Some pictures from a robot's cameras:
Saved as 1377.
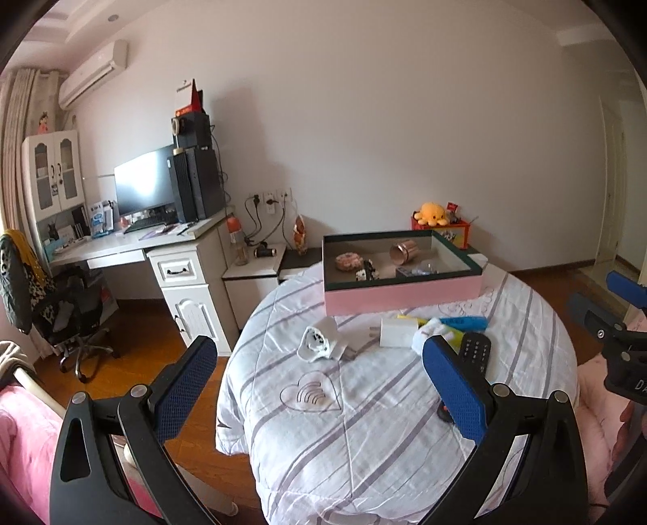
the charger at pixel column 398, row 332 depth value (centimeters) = 30
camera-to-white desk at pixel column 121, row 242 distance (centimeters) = 104
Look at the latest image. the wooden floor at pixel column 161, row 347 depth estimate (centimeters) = 131
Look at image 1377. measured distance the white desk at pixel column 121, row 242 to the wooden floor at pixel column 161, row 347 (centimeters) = 71
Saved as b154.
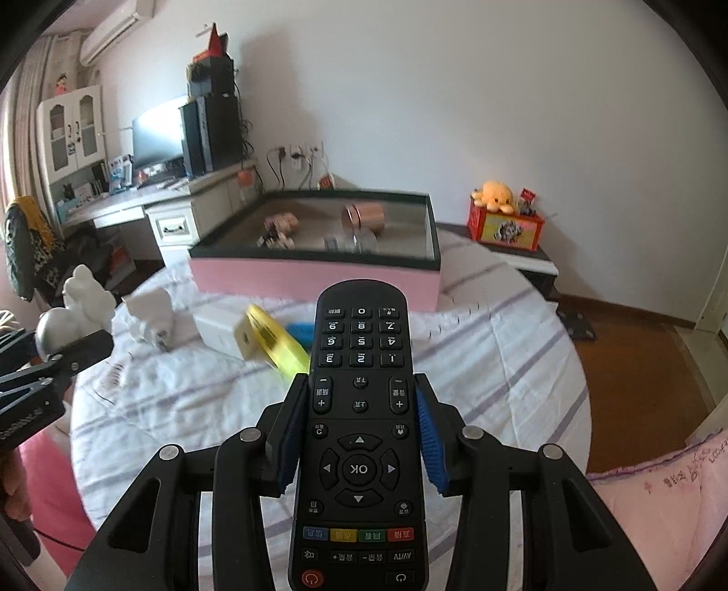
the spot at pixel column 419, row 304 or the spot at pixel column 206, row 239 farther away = spot at pixel column 206, row 239
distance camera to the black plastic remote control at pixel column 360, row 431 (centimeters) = 9
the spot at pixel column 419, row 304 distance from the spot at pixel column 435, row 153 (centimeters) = 113
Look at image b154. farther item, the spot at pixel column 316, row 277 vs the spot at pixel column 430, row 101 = spot at pixel column 430, row 101
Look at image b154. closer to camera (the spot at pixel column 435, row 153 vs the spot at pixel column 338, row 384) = spot at pixel column 338, row 384
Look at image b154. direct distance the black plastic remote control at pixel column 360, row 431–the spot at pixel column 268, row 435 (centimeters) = 3
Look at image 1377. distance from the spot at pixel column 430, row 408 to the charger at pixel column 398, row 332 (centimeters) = 11
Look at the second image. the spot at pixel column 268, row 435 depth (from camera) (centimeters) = 7
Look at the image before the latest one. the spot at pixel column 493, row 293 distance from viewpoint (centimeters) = 38
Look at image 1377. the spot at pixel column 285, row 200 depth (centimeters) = 142
